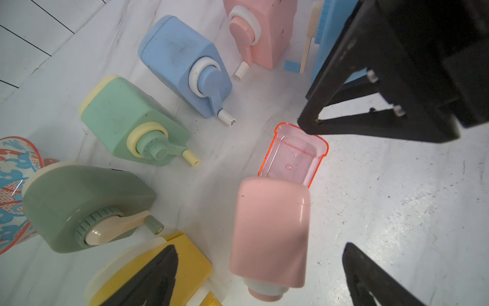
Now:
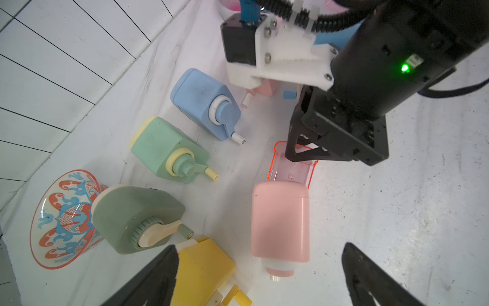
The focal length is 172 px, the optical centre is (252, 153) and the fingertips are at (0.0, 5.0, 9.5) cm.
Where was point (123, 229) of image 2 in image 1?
[63, 221]
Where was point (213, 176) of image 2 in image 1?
[193, 160]
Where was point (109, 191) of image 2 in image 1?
[47, 171]
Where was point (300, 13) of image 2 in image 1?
out of view
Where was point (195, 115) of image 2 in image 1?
[170, 80]
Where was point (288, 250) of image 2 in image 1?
[279, 270]
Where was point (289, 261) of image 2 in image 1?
[278, 284]
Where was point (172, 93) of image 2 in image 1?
[141, 46]
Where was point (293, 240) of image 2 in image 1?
[286, 259]
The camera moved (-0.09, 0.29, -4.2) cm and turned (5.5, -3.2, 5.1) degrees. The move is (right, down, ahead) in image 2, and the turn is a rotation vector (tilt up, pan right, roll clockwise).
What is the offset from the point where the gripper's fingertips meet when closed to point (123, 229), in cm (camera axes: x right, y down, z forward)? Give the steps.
Match in image 1: (63, 221)
Lens distortion: small
Without the rotation = (63, 221) rotated by (-5.5, 3.2, -5.1) degrees = (82, 253)
Parallax in x = 82 - 123 = -41 px
Pixels from centre = 82 - 252 = -170 px
Depth = (focal length · move right - pixels from centre · move ahead) / parallax = (172 · (-0.09) - (-170) · (-4.2)) / (-41) = (-15.48 - 714) / (-41) = -729.48 / (-41) = 17.8 cm
Right of the camera ≈ -13.5 cm
Down from the camera ≈ 7.4 cm
Offset = (right, down, depth) - fingertips = (-13.5, 7.4, 17.8) - (0.0, 5.0, 9.5) = (-13.5, 2.4, 8.3) cm
Between the fingers? no
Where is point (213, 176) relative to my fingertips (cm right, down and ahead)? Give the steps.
Match in image 1: (193, 160)
Lens distortion: small
Without the rotation = (193, 160) rotated by (-5.5, 3.2, -5.1) degrees = (205, 181)
Parallax in x = 205 - 213 = -8 px, too small to triangulate
Estimated depth ≈ 23.7 cm
Right of the camera ≈ -5.4 cm
Down from the camera ≈ 2.9 cm
Offset = (right, down, depth) - fingertips = (-5.4, 2.9, 23.7) - (0.0, 5.0, 9.5) = (-5.4, -2.1, 14.2) cm
Between the fingers? no
